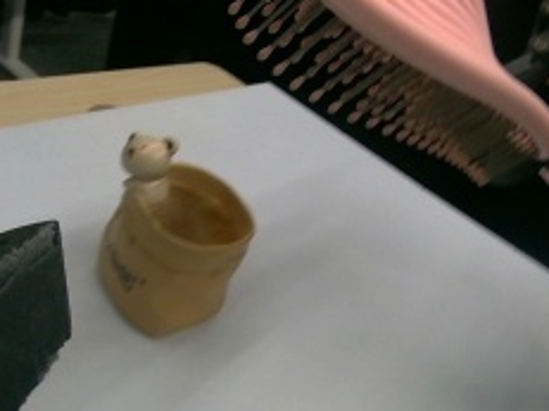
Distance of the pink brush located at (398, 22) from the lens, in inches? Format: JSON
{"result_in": 4.4}

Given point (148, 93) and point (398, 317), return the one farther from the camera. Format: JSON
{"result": "point (148, 93)"}

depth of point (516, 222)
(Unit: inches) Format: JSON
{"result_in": 53.1}

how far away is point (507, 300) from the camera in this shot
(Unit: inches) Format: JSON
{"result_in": 19.3}

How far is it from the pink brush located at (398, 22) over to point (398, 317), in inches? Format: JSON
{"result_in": 13.1}

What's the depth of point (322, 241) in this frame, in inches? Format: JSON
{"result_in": 17.8}

